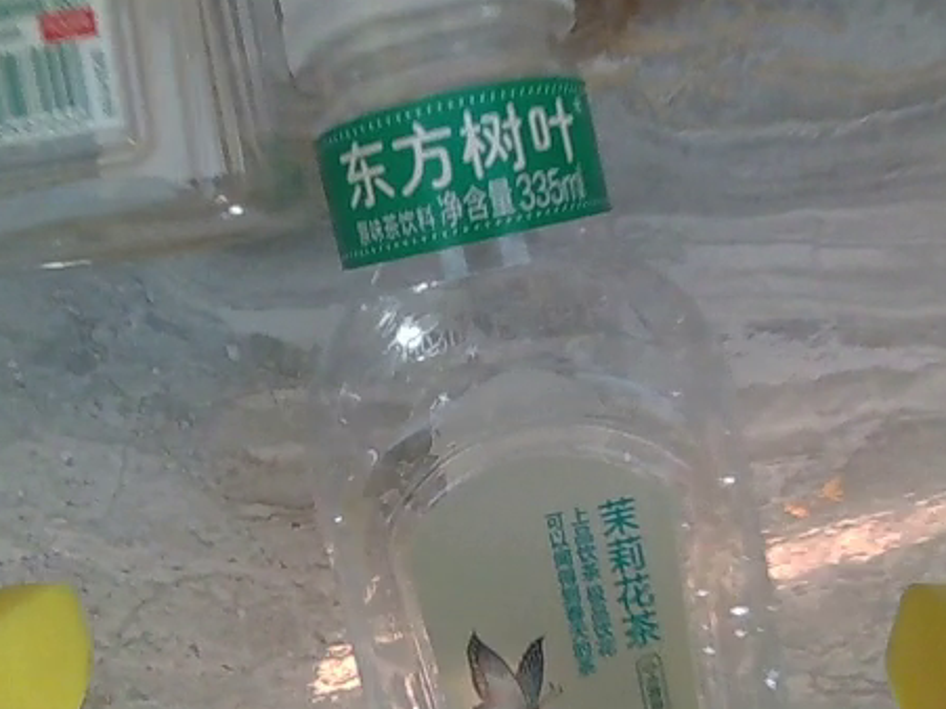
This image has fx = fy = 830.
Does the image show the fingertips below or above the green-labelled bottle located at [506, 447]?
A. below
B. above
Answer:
A.
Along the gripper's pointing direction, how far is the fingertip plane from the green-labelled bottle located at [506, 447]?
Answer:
13 millimeters
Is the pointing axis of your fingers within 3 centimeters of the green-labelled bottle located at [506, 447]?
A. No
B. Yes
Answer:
B.
